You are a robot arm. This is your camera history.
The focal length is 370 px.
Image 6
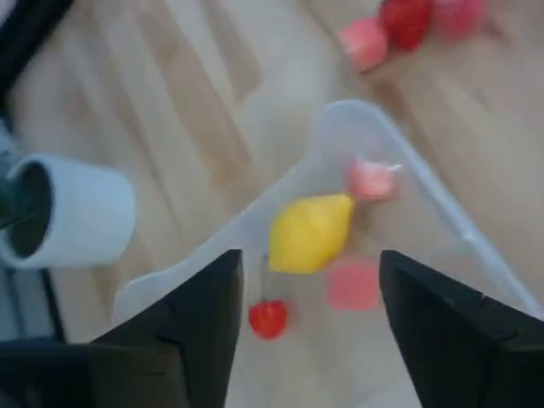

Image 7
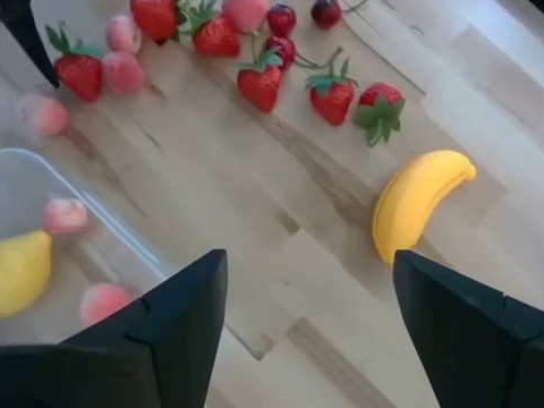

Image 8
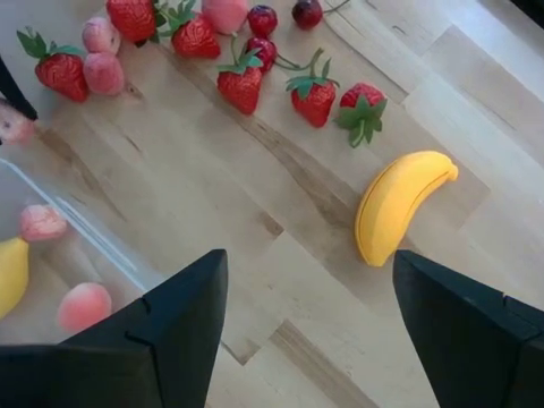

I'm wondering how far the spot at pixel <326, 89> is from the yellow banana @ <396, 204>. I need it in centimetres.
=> About 9.1cm.
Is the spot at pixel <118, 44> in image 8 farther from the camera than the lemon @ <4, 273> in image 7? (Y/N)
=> Y.
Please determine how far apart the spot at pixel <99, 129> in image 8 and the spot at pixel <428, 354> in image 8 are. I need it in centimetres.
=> About 26.4cm.
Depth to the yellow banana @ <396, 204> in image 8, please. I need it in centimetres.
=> About 24.0cm.
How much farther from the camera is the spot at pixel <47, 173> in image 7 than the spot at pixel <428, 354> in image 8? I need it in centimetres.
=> 18.3cm.
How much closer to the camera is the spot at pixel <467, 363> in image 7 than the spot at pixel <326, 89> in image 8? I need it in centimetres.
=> 17.8cm.
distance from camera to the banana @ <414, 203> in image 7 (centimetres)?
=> About 23.9cm.
